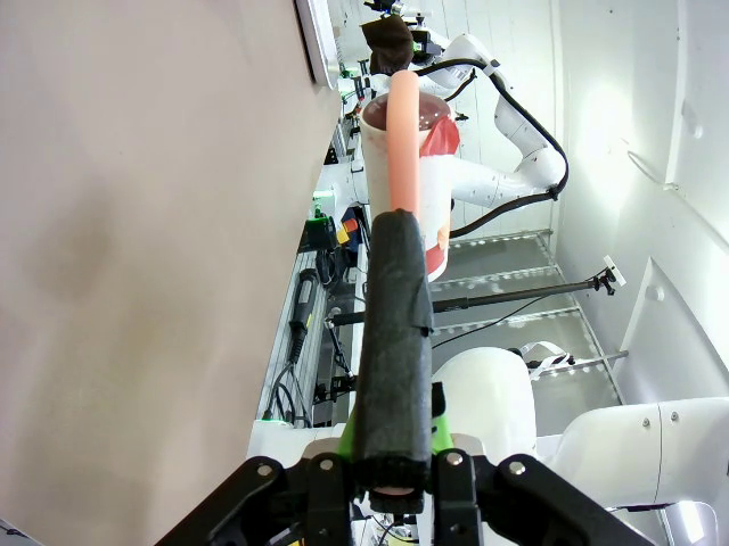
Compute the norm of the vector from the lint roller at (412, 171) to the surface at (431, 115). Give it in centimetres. About 2.8 cm apart.
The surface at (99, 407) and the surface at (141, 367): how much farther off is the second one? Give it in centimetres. 3.7 cm farther.
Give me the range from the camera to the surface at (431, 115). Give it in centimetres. Looks like 15.6 cm.
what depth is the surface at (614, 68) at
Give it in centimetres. The surface at (614, 68) sits about 233.4 cm away.
